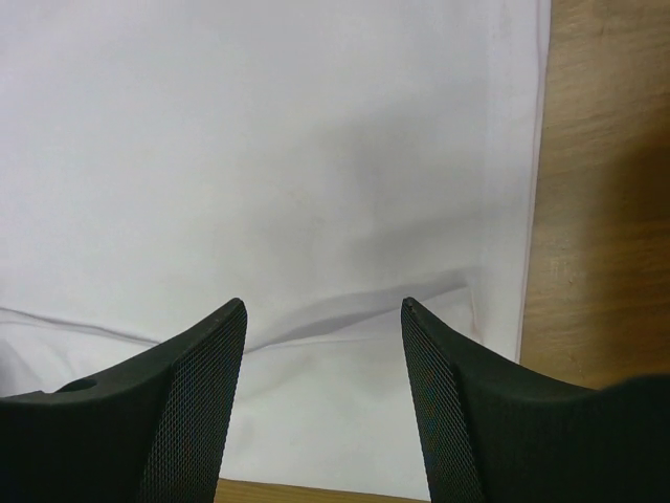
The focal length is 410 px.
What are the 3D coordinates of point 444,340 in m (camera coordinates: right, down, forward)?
(0.027, 0.022, 0.103)

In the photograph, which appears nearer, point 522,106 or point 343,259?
point 522,106

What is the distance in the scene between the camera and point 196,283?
24.2 centimetres

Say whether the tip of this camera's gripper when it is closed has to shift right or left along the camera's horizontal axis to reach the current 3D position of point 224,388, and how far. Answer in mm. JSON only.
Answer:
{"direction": "left", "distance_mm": 27}

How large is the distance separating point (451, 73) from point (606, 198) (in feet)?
0.28

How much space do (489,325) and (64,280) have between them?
265mm

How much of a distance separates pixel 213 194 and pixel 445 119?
12.5 centimetres

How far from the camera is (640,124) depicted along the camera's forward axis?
162 millimetres

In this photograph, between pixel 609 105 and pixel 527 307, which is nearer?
pixel 609 105

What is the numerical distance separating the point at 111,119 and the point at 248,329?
14.0 centimetres

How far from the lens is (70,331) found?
0.28 meters

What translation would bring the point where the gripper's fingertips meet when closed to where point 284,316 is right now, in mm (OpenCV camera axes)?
(-24, 16, 84)

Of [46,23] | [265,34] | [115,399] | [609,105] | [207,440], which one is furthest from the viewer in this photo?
[46,23]

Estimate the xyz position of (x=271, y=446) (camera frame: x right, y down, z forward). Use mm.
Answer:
(-43, 125, 264)

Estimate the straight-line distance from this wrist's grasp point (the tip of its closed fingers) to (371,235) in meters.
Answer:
0.07

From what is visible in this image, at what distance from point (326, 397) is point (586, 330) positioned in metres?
0.14

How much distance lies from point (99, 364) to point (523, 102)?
30.1 cm

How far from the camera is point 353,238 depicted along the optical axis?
20.9 centimetres

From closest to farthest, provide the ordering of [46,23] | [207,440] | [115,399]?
[115,399] → [207,440] → [46,23]

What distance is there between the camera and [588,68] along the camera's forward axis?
161mm

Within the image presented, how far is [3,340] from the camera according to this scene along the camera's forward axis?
0.995 ft

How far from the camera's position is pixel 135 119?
0.725ft

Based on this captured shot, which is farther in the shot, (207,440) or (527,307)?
(527,307)

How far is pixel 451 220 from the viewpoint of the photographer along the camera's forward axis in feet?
0.63

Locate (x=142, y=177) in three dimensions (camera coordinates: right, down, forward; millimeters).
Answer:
(-110, -43, 230)

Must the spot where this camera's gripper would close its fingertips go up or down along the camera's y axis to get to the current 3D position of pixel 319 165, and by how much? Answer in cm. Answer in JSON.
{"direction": "up", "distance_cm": 6.3}

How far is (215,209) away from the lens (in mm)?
224
